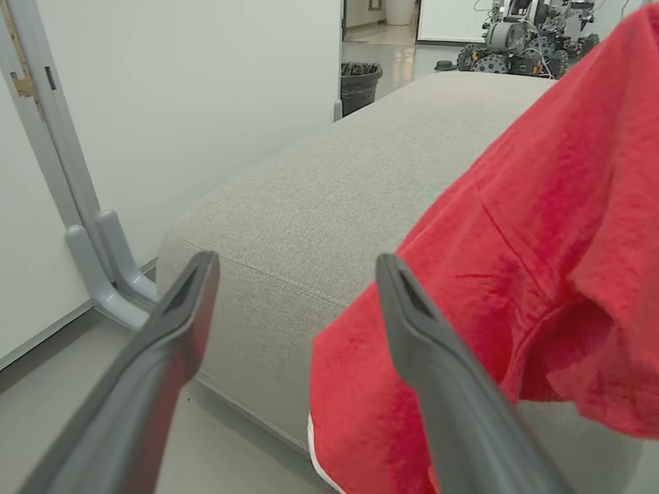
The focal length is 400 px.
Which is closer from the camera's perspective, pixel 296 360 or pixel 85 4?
pixel 296 360

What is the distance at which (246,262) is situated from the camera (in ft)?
1.391

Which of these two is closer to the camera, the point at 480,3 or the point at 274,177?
the point at 274,177

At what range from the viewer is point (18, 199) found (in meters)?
0.561

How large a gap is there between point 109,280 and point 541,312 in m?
0.778

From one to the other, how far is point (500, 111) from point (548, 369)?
2.363ft

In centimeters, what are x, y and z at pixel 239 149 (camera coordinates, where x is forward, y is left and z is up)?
(99.1, 22.8, 25.0)

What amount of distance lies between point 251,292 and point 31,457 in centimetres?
47.5

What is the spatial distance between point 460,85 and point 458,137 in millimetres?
426

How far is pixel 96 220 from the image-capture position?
685mm

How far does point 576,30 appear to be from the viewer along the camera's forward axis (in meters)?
3.027

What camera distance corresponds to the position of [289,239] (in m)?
0.430

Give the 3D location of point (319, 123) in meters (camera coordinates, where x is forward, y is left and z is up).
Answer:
(1.299, 0.032, 0.408)

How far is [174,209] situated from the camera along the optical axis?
2.786 feet

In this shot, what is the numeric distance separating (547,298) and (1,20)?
709 millimetres

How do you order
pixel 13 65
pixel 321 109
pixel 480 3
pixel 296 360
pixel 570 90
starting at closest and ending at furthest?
pixel 570 90 → pixel 296 360 → pixel 13 65 → pixel 321 109 → pixel 480 3

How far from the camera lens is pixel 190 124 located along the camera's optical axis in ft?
2.703

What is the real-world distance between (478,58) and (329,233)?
234.2cm

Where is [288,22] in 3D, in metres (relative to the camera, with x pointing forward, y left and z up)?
(1.018, 0.105, 0.590)

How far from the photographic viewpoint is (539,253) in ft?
0.535

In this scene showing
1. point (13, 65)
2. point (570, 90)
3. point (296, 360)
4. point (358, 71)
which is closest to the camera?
point (570, 90)

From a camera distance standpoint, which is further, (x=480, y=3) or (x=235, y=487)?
(x=480, y=3)

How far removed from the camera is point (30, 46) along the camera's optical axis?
1.707 feet
